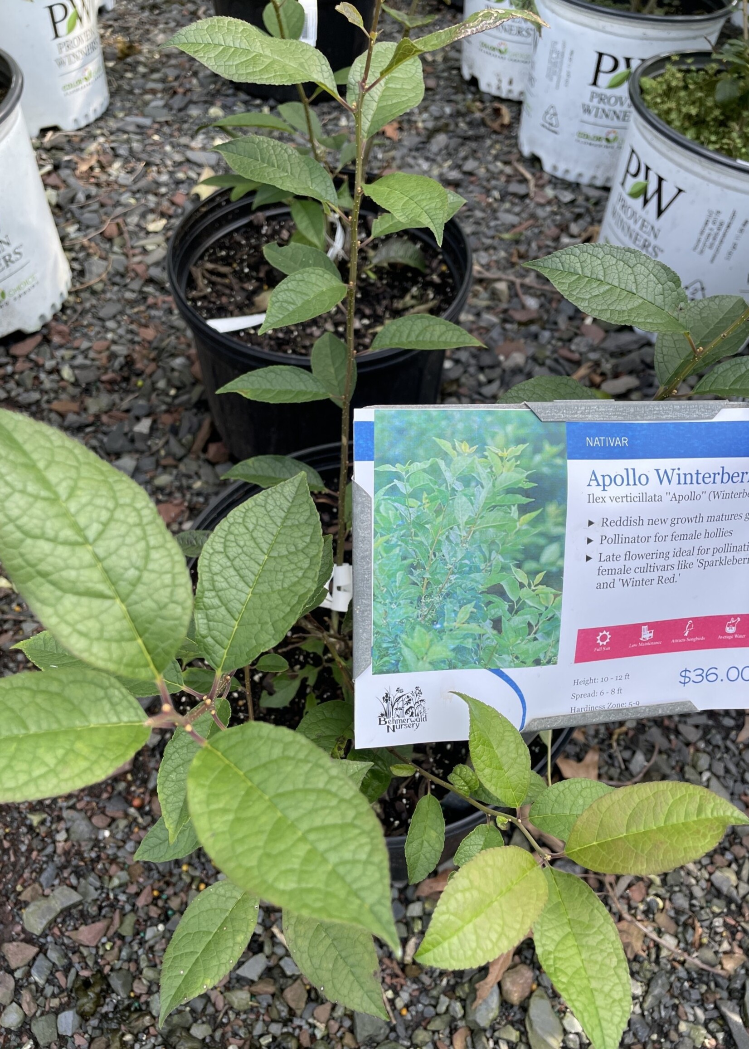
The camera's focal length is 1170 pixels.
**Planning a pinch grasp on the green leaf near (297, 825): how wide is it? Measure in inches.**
2

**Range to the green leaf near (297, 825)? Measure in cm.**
42

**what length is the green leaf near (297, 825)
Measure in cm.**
10

